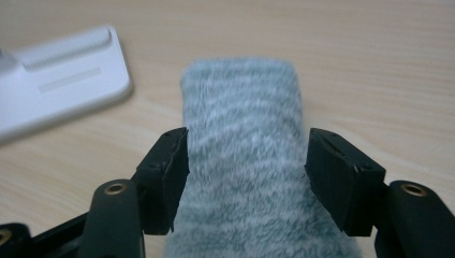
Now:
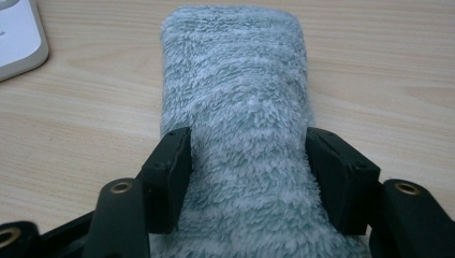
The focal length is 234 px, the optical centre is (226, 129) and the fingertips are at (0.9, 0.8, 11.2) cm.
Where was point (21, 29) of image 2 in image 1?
[114, 67]
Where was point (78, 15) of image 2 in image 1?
[156, 56]
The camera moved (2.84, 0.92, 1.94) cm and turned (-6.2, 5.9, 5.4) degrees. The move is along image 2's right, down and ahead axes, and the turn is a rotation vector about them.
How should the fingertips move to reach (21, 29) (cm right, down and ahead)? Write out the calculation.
Same point in image 1: (114, 67)
Lens distortion: small
With the camera's turn undone = (114, 67) rotated by (6.2, -5.9, -5.4) degrees = (71, 48)
Disparity in x = 71 - 21 = 50 px
Pixels from centre = 71 - 226 = -155 px
Depth = (focal length * move right - pixels from centre * move ahead) / disparity = (234 * 2.84 - (-155) * 1.94) / 50 = (664.56 - (-300.7)) / 50 = 965.26 / 50 = 19.3 cm
Right of the camera = (x - centre x) * depth / focal length = (21 - 226) * 19.3 / 234 = -16.9 cm
Down from the camera = (y - centre y) * depth / focal length = (29 - 129) * 19.3 / 234 = -8.2 cm
From the fingertips = (right, down, depth) - fingertips = (-16.9, -8.2, 19.3) - (0.9, 0.8, 11.2) = (-17.8, -9.0, 8.1) cm
If I closed now, would that point be between the fingertips? no
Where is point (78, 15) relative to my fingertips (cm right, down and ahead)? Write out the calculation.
Same point in image 1: (156, 56)
Lens distortion: small
With the camera's turn undone = (156, 56) rotated by (6.2, -5.9, -5.4) degrees = (117, 32)
Disparity in x = 117 - 78 = 39 px
Pixels from centre = 117 - 226 = -109 px
Depth = (focal length * move right - pixels from centre * move ahead) / disparity = (234 * 2.84 - (-109) * 1.94) / 39 = (664.56 - (-211.46)) / 39 = 876.02 / 39 = 22.5 cm
Right of the camera ~ -14.4 cm
Down from the camera ~ -11.1 cm
From the fingertips = (right, down, depth) - fingertips = (-14.4, -11.1, 22.5) - (0.9, 0.8, 11.2) = (-15.3, -11.9, 11.3) cm
If I closed now, would that point be between the fingertips? no
